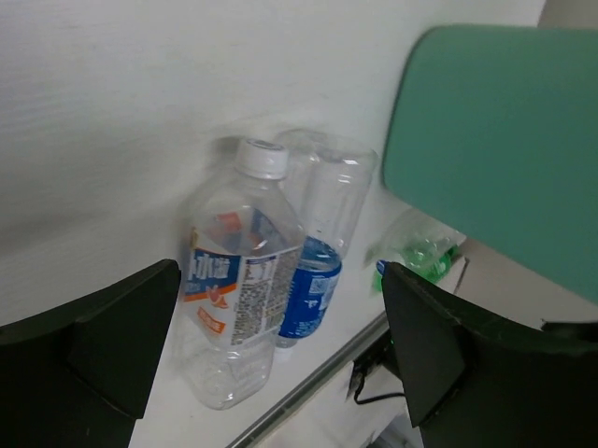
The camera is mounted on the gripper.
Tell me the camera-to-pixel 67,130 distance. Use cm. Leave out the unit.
17.4
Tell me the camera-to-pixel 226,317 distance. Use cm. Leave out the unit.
23.4
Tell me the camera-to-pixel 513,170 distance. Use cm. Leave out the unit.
29.3
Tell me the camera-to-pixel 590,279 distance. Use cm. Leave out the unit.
27.4
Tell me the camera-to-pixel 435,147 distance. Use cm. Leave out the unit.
33.9
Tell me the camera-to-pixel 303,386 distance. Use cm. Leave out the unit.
52.0
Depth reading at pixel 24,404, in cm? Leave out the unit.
6.7
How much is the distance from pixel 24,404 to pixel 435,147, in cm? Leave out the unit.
34.5
